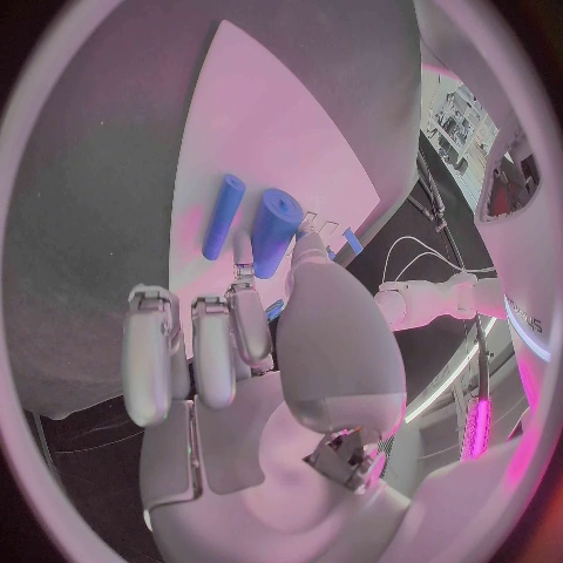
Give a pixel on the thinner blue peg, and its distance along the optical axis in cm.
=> 222,216, 8.8 centimeters
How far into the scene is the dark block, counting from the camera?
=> The camera can't see the dark block from here.
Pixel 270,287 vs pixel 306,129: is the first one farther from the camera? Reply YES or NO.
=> YES
